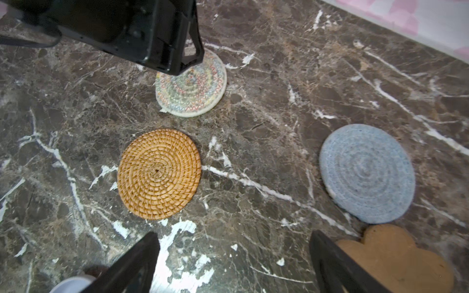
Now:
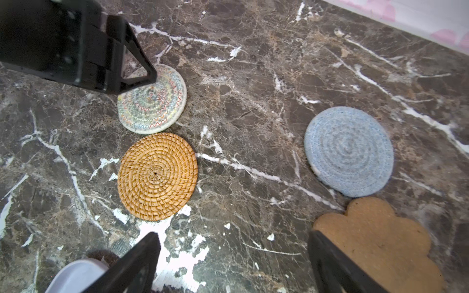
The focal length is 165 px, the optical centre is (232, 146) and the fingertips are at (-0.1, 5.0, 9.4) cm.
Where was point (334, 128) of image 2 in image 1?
[351, 147]
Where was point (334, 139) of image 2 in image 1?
[351, 159]
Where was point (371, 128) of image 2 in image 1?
[392, 149]
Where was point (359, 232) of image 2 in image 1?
[376, 263]
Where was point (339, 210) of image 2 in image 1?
[355, 236]
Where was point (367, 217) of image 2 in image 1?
[385, 247]
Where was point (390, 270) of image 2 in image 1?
out of view
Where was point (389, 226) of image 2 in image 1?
[409, 258]
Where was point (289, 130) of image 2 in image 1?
[303, 147]
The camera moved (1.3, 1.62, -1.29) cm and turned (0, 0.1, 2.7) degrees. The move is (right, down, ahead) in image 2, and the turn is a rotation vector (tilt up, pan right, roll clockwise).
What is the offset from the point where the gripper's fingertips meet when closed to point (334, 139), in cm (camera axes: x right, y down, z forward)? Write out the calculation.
Same point in image 1: (351, 159)
Lens distortion: small
Without the rotation = (351, 159) rotated by (0, -0.1, -2.7) degrees = (351, 153)
Disparity in x = 351 - 334 = 17 px
Pixels from centre = 351 - 232 = 119 px
Depth = (focal length · move right - pixels from centre · move ahead) / disparity = (165 · 1.3 - 119 · (-1.29)) / 17 = (214.5 - (-153.51)) / 17 = 368.01 / 17 = 21.6 cm
Right of the camera = (x - centre x) · depth / focal length = (334 - 232) · 21.6 / 165 = 13.4 cm
Down from the camera = (y - centre y) · depth / focal length = (139 - 146) · 21.6 / 165 = -0.9 cm
Offset = (right, down, depth) - fingertips = (13.4, -0.9, 21.6) - (-0.1, 5.0, 9.4) = (13.5, -5.9, 12.2) cm
Between the fingers? no
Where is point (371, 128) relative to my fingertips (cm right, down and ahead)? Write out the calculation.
Same point in image 1: (392, 149)
Lens distortion: small
Without the rotation = (392, 149) rotated by (0, -0.1, -2.7) degrees = (391, 141)
Disparity in x = 391 - 371 = 20 px
Pixels from centre = 391 - 232 = 159 px
Depth = (focal length · move right - pixels from centre · move ahead) / disparity = (165 · 1.3 - 159 · (-1.29)) / 20 = (214.5 - (-205.11)) / 20 = 419.61 / 20 = 21.0 cm
Right of the camera ≈ 17.7 cm
Down from the camera ≈ -2.1 cm
Offset = (right, down, depth) - fingertips = (17.7, -2.1, 21.0) - (-0.1, 5.0, 9.4) = (17.8, -7.1, 11.6) cm
Between the fingers? no
